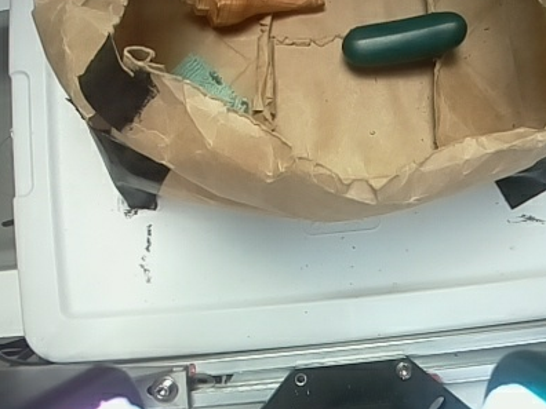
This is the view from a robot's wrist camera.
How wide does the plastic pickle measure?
2.8 cm

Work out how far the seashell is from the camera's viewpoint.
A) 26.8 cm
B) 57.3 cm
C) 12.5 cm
A

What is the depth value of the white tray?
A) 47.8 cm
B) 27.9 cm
B

